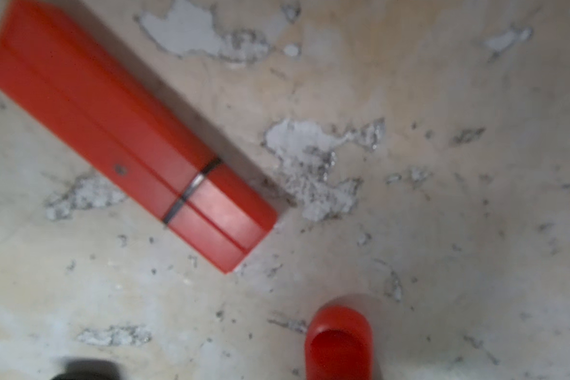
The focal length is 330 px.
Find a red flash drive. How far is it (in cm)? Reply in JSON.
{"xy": [48, 64], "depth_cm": 5.4}
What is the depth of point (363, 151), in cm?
6.7
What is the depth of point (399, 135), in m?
0.066
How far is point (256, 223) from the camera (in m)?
0.066
